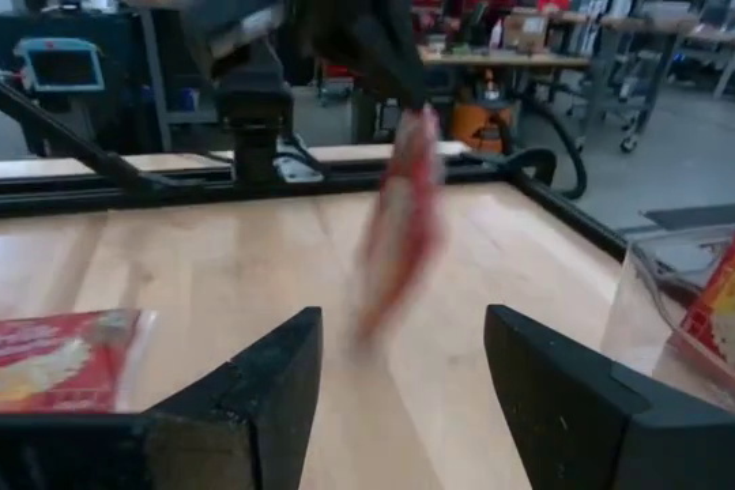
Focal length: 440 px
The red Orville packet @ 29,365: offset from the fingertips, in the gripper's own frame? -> 23.0 cm to the left, then 12.0 cm down, then 14.7 cm forward.
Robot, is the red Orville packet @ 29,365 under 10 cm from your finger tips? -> No.
